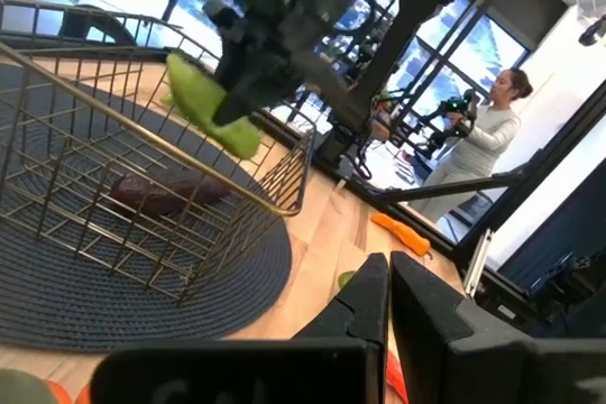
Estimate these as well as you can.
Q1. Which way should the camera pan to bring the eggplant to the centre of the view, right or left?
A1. Left.

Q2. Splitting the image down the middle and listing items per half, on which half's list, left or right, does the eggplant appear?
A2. Left.

